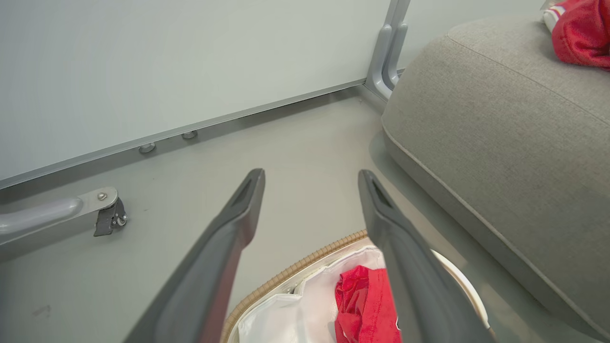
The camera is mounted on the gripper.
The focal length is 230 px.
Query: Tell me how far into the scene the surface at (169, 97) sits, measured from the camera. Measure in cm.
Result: 46.2
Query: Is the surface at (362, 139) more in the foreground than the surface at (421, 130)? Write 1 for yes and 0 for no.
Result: 0
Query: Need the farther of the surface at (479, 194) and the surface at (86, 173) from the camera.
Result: surface at (86, 173)
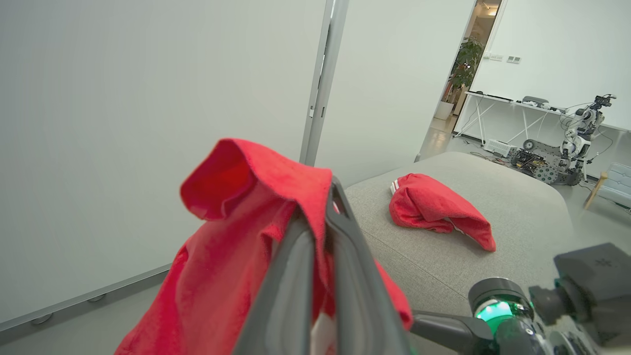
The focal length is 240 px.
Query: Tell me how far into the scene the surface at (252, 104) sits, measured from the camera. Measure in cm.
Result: 59.9
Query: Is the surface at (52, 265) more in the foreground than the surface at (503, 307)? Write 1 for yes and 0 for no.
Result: 0
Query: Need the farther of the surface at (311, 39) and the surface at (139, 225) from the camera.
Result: surface at (311, 39)
